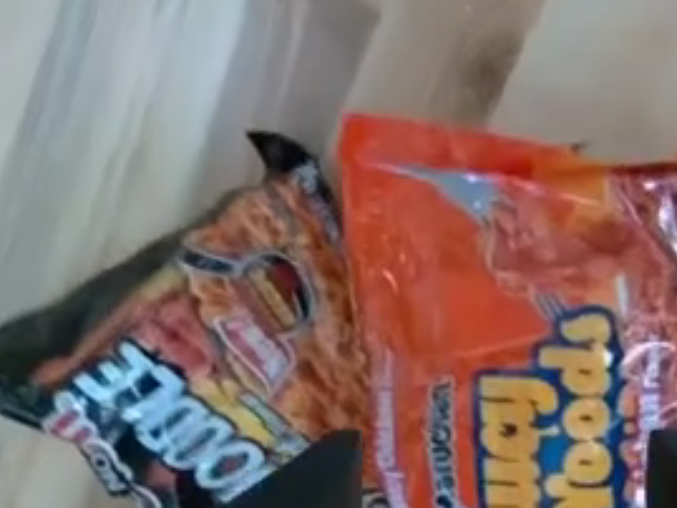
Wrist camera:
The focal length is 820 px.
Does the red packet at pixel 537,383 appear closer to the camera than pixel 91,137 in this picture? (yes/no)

Yes.

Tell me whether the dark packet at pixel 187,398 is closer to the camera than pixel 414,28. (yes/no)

Yes.

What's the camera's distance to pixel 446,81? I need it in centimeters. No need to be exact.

About 26 cm from the camera.

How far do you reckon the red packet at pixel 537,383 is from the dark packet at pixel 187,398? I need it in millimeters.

Roughly 94 mm in a straight line.

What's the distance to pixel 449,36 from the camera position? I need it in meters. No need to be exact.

It's about 0.26 m away.

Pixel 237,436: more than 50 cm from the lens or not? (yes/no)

No.

